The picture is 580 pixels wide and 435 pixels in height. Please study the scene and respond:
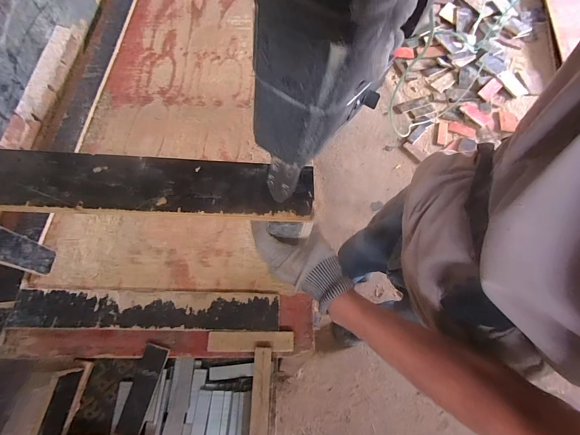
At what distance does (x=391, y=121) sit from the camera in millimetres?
1737

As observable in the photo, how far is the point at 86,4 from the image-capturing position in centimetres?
109.6

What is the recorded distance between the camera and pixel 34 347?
2.072ft

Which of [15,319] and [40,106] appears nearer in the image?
[15,319]

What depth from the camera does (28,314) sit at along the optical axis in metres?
0.646

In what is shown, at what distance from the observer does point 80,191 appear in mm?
360

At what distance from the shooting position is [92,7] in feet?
3.647

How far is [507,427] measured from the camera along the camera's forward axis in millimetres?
252

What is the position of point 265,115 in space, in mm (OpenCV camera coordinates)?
(-18, -77, 217)

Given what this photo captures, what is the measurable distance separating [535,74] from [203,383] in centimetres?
261.8

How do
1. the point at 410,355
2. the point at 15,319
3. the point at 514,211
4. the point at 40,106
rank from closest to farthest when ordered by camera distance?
the point at 514,211
the point at 410,355
the point at 15,319
the point at 40,106

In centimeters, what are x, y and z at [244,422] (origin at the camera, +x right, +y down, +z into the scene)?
(-9.3, 42.6, 59.9)

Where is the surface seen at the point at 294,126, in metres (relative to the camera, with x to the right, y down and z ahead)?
(0.004, -0.068, 0.213)

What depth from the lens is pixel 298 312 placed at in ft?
2.252

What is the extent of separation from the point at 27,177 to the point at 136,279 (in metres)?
0.396

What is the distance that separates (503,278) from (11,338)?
906 mm

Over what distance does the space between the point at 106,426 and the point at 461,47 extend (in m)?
2.679

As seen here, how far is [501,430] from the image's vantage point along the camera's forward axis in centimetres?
25.2

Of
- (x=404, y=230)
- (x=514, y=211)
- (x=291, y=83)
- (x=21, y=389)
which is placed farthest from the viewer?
(x=21, y=389)

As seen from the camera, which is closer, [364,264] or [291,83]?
[291,83]

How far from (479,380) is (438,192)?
247 mm

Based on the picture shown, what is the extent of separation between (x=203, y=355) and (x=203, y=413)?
0.111 metres

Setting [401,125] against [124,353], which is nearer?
[124,353]
